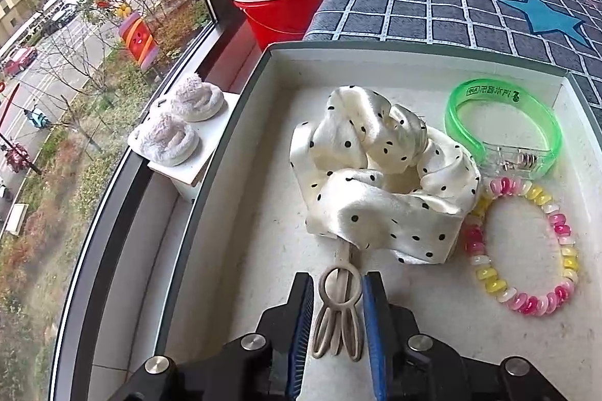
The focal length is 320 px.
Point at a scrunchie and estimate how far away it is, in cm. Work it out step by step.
Pixel: (354, 163)
Opposite edges: (292, 137), (461, 221)
Size in pixels = sqrt((461 - 292)^2 + (221 - 137)^2) = 189 px
True size ≈ 7.1 cm
Distance = focal length * true size / size in pixels = 320 * 7.1 / 189 = 12.0 cm
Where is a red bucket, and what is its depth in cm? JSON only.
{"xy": [277, 15], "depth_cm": 90.1}
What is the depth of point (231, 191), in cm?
15.6
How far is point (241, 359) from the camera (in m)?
0.070
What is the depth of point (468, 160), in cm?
14.8
